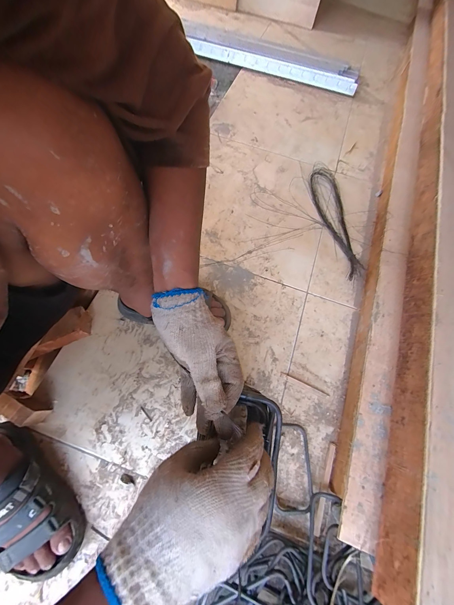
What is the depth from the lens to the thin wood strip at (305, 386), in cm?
53.3
